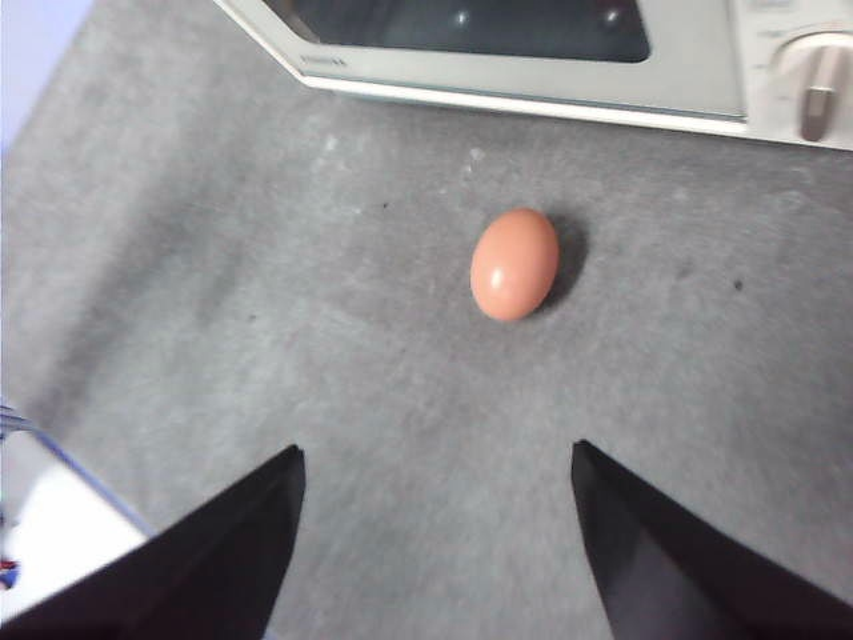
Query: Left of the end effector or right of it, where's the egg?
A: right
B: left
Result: A: right
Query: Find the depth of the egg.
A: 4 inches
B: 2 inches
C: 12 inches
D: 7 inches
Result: C: 12 inches
